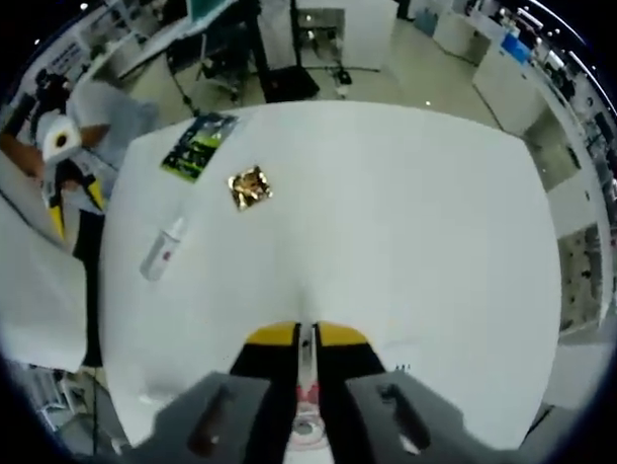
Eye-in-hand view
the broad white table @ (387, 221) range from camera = 11.8 inches
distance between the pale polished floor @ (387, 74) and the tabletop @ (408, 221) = 75.4 inches
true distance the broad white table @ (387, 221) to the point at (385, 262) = 2.5 inches
